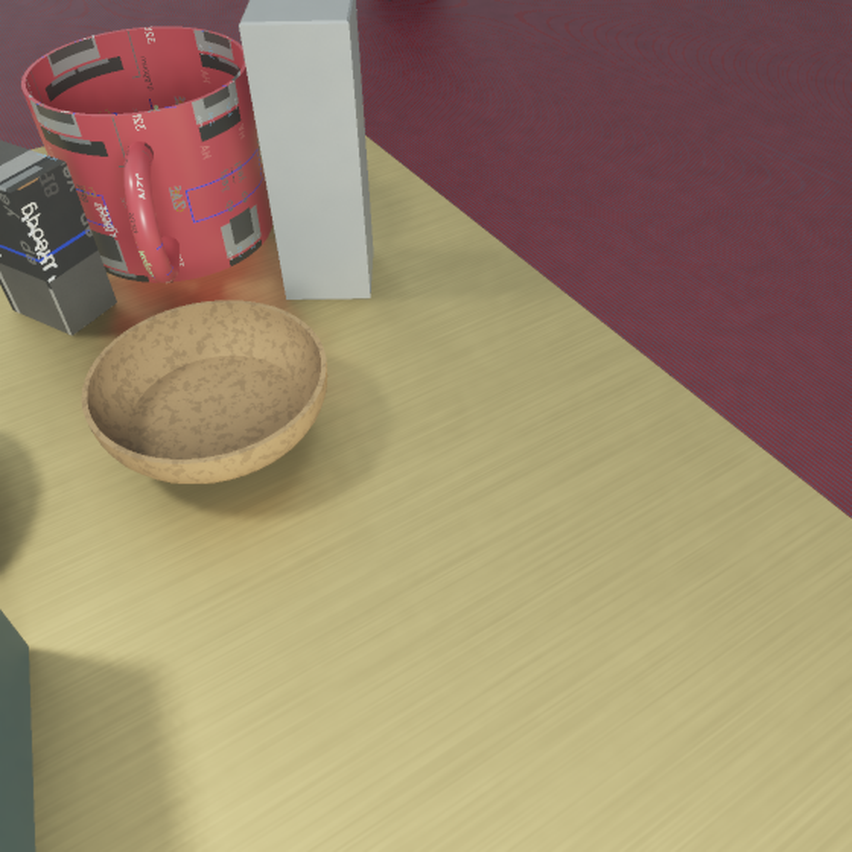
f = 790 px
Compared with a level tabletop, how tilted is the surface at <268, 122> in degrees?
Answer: 90 degrees
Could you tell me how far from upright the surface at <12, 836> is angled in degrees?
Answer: 0 degrees
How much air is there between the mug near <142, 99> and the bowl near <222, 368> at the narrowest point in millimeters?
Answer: 19 millimetres
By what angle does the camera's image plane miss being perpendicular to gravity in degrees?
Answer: 44 degrees
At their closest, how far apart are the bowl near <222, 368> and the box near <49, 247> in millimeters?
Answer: 48 millimetres
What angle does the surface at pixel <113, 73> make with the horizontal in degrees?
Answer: 89 degrees
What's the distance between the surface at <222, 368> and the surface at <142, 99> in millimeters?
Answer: 172 millimetres
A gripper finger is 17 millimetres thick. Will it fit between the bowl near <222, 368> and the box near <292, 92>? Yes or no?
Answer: yes
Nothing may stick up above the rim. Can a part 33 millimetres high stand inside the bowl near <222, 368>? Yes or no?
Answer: no
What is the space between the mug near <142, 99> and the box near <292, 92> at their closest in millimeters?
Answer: 18 millimetres
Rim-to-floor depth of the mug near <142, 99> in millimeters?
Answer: 77 millimetres
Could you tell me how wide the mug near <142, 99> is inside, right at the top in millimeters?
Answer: 92 millimetres
